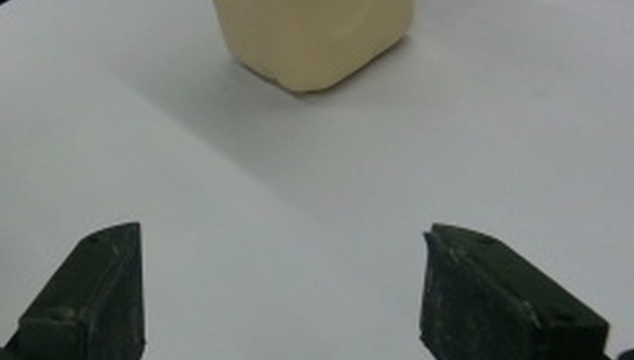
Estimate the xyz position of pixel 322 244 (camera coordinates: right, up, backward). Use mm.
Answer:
(2, -25, -218)

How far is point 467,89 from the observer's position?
0.270m

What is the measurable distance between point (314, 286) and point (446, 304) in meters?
0.110

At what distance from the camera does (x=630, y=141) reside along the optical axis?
23.4 centimetres

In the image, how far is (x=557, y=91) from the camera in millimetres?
260

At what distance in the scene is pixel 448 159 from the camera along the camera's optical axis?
0.240 m

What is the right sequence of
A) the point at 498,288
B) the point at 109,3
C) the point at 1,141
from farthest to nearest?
the point at 109,3, the point at 1,141, the point at 498,288

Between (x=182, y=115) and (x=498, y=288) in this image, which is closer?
(x=498, y=288)

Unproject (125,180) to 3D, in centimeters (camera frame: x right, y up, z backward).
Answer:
(-9.2, 0.0, -26.2)

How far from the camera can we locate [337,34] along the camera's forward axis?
0.856ft

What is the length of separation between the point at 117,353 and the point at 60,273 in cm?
1.5

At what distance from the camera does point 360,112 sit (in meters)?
0.270

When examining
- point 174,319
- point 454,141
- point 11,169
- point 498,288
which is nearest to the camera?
point 498,288

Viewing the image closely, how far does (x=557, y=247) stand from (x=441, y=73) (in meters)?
0.109

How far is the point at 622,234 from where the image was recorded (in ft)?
0.667

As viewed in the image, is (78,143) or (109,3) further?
(109,3)

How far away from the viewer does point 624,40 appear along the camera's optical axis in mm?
277

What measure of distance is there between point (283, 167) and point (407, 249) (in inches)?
2.78

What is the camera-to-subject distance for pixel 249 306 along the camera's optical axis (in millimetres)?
202

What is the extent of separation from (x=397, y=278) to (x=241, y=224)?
0.222 ft

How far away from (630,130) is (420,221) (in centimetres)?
8.9

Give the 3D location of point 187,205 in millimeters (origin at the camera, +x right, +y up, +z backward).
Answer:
(-57, -11, -244)

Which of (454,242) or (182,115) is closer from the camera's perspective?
(454,242)
